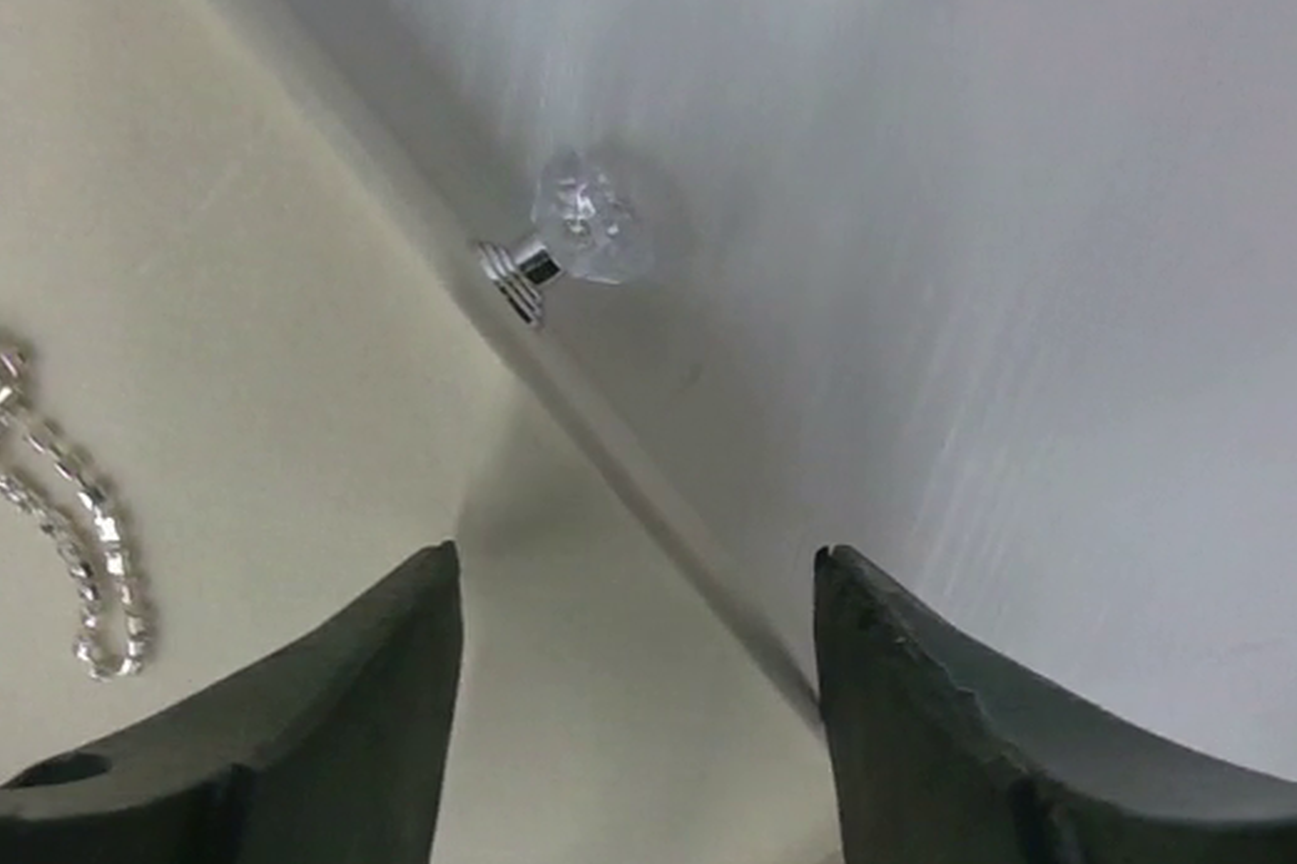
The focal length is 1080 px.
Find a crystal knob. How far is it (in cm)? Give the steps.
Position in the image: (586, 242)
Opposite edges: (485, 273), (630, 200)
Span in the image = sqrt((630 - 485)^2 + (273 - 200)^2) = 162 px
Physical span ≈ 2.2 cm
Distance = focal length * physical span / span in the image = 1080 * 2.2 / 162 = 14.7 cm
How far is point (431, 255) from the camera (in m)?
0.145
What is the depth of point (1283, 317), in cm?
15.9
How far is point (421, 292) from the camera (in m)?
0.147
